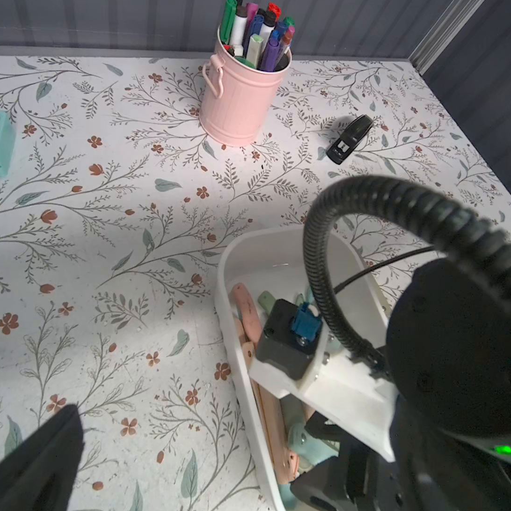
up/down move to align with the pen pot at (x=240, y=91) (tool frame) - up by 67 millimetres
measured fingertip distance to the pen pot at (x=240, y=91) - 355 millimetres
